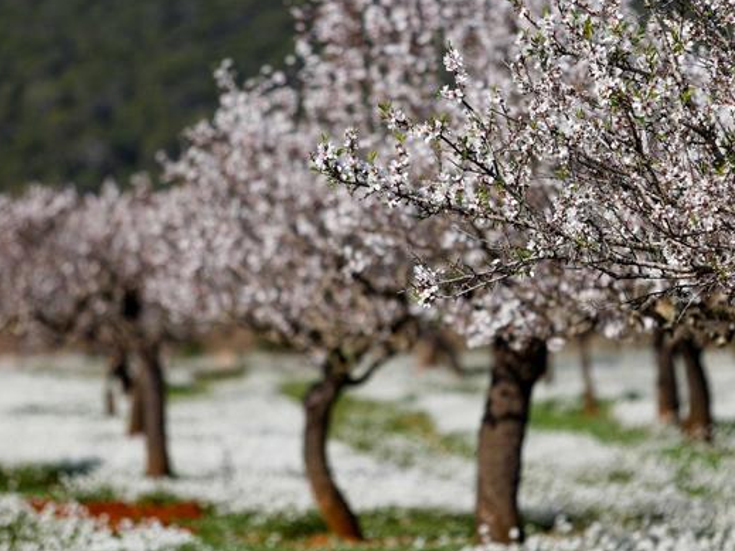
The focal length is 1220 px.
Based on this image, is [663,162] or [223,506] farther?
[223,506]

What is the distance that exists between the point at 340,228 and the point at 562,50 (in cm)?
946

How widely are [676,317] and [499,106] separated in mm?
4381

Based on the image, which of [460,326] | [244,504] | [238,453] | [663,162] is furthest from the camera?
[238,453]

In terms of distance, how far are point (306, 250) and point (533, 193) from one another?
7353 millimetres

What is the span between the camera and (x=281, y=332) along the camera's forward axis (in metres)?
25.0

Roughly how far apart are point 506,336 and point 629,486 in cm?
1305

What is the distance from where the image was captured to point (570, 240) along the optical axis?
34.6 feet

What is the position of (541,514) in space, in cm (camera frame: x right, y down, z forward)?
(362, 497, 2530)

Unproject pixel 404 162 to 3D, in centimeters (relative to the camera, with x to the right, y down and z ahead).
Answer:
(31, -96, 1038)

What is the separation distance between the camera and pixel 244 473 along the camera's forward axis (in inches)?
1347

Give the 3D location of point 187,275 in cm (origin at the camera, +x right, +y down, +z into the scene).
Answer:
(-386, 0, 2656)

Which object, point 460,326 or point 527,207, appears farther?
point 460,326

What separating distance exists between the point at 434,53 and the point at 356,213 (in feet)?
11.1

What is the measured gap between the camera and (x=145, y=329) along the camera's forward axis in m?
37.1

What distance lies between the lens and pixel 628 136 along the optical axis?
10625 mm

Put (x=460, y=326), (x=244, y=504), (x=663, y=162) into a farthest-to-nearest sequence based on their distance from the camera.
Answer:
(x=244, y=504), (x=460, y=326), (x=663, y=162)

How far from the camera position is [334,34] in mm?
20929

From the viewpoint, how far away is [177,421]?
166ft

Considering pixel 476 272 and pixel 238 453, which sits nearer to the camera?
pixel 476 272

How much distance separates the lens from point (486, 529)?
2004cm

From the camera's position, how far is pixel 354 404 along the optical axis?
62.3m

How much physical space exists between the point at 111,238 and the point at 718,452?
1996 cm
